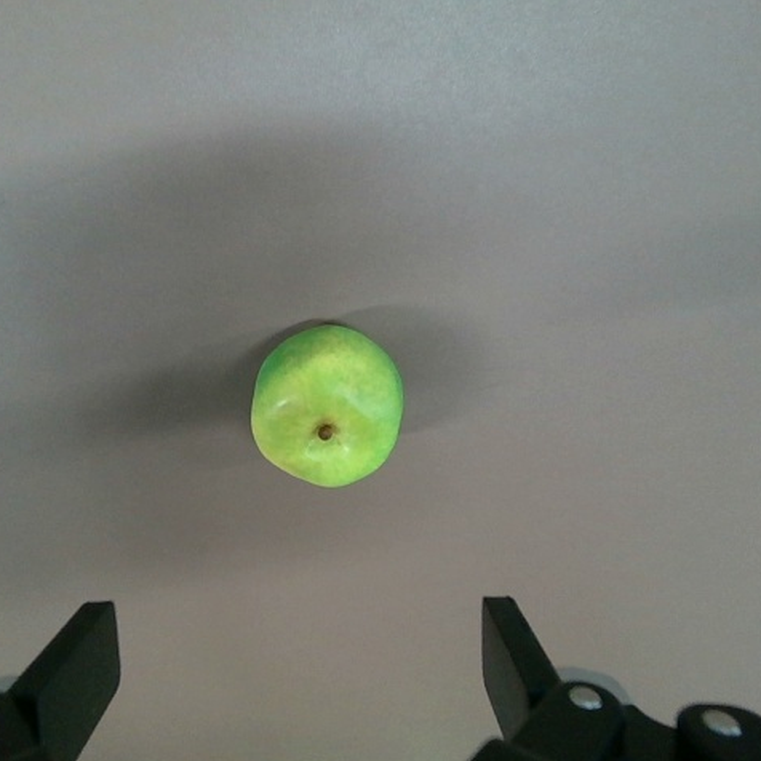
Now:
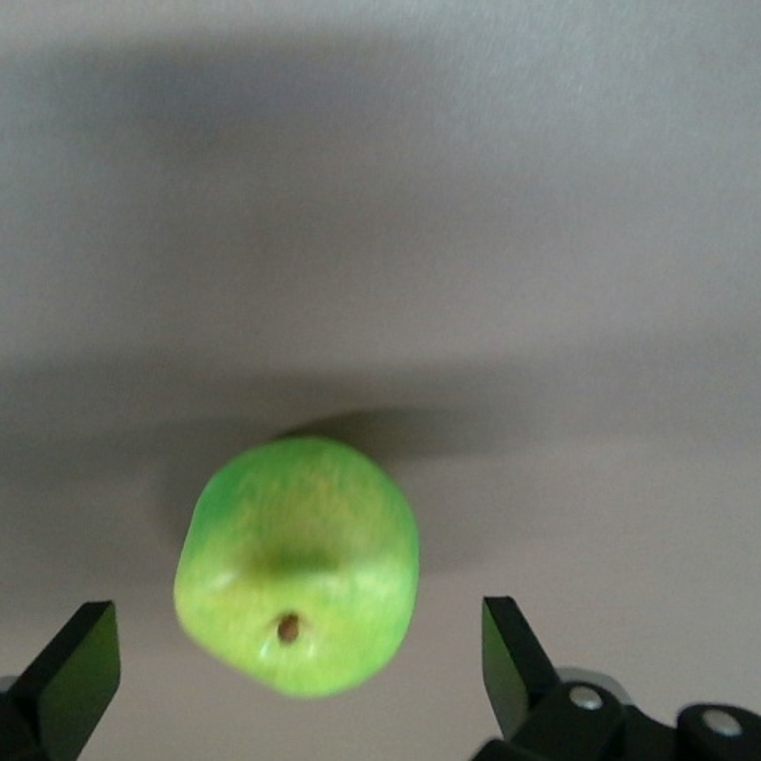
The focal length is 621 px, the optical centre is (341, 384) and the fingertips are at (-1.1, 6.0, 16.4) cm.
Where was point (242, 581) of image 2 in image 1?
[293, 402]
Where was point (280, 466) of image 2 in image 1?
[308, 338]
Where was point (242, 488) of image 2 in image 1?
[286, 352]
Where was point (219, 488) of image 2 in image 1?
[272, 357]
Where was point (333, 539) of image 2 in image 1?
[347, 372]
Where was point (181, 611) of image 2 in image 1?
[255, 428]
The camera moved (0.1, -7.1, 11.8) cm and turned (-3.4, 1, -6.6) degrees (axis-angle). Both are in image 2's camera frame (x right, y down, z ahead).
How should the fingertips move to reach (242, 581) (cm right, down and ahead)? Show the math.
Match in image 1: (293, 402)
Lens distortion: small
Without the rotation = (293, 402) rotated by (3.4, -1, 6.6) degrees = (282, 359)
Shift in y = 359 - 581 = -222 px
Pixels from centre = 359 - 384 = -25 px
Depth = (focal length * move down - pixels from centre * move ahead) / shift = (621 * (-7.1) - (-25) * 11.8) / (-222) = (-4409.1 - (-295)) / (-222) = -4114.1 / (-222) = 18.5 cm
Right of the camera = (x - centre x) * depth / focal length = (242 - 341) * 18.5 / 621 = -2.9 cm
Down from the camera = (y - centre y) * depth / focal length = (581 - 384) * 18.5 / 621 = 5.9 cm
From the fingertips = (right, down, depth) - fingertips = (-2.9, 5.9, 18.5) - (-1.1, 6.0, 16.4) = (-1.8, -0.1, 2.1) cm
Between the fingers? no
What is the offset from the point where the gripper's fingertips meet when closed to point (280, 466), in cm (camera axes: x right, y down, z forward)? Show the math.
Match in image 1: (308, 338)
Lens distortion: small
Without the rotation = (308, 338) rotated by (3.4, -1, 6.6) degrees = (305, 297)
Shift in y = 297 - 466 = -169 px
Pixels from centre = 297 - 384 = -87 px
Depth = (focal length * move down - pixels from centre * move ahead) / shift = (621 * (-7.1) - (-87) * 11.8) / (-169) = (-4409.1 - (-1026.6)) / (-169) = -3382.5 / (-169) = 20.0 cm
Right of the camera = (x - centre x) * depth / focal length = (280 - 341) * 20.0 / 621 = -2.0 cm
Down from the camera = (y - centre y) * depth / focal length = (466 - 384) * 20.0 / 621 = 2.6 cm
From the fingertips = (right, down, depth) - fingertips = (-2.0, 2.6, 20.0) - (-1.1, 6.0, 16.4) = (-0.9, -3.4, 3.6) cm
Between the fingers? no
